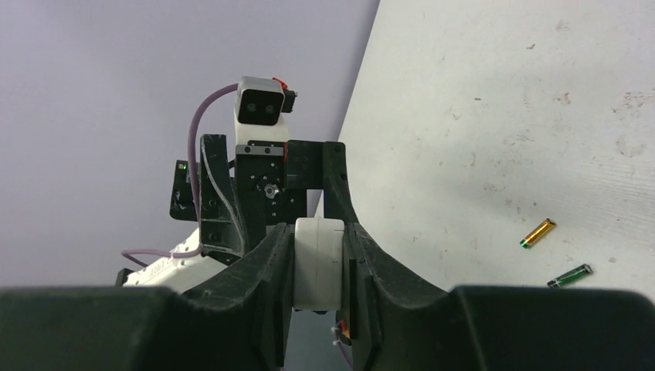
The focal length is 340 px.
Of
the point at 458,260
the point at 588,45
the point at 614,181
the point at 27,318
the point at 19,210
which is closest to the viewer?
the point at 27,318

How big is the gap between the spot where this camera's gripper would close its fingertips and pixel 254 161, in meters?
0.203

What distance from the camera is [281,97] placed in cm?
32.9

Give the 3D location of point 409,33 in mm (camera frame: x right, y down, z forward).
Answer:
(174, -310, 685)

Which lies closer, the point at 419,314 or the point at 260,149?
the point at 419,314

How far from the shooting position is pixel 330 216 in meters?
0.319

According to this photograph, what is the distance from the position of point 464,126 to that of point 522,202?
154mm

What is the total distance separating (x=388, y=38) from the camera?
752 millimetres

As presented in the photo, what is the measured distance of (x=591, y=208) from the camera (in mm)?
342

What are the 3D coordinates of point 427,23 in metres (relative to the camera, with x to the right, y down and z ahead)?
(0.197, -0.310, 0.641)

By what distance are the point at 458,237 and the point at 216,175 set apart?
35.3 centimetres

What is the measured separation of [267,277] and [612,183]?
0.392 meters

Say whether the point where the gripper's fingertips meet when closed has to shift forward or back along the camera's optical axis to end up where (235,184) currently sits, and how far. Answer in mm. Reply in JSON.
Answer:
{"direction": "forward", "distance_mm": 180}

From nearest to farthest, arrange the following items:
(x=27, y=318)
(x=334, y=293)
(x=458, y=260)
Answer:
1. (x=27, y=318)
2. (x=334, y=293)
3. (x=458, y=260)

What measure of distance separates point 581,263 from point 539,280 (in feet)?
0.155

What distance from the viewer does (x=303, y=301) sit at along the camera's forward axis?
124 millimetres

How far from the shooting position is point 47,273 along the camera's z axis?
2.286 feet

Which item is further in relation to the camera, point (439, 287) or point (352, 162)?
point (352, 162)

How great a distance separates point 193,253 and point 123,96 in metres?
0.420

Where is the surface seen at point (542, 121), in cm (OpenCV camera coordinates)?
(26.6, -7.7, 40.6)

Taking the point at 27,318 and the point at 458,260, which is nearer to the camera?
the point at 27,318

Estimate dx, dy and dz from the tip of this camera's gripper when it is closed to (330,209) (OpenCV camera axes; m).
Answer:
(0.009, 0.006, 0.171)

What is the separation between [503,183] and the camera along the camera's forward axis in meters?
0.435

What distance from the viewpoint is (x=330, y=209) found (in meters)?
0.321

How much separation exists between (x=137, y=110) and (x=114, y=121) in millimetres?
50

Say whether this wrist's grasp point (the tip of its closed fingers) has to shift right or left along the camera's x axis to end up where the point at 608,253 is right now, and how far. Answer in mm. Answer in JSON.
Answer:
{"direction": "right", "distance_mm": 279}

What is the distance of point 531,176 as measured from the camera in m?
0.405
